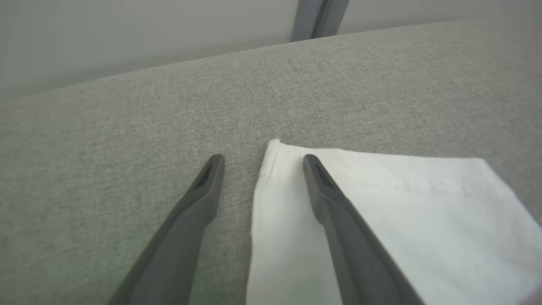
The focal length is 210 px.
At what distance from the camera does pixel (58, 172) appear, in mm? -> Roughly 95 mm
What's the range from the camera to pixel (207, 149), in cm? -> Roughly 10.6 cm
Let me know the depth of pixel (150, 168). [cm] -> Roughly 9.7 cm
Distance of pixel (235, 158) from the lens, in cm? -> Roughly 10.6 cm
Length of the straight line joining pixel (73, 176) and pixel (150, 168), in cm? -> Roughly 3.7 cm
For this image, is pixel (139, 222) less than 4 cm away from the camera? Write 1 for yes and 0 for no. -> 0
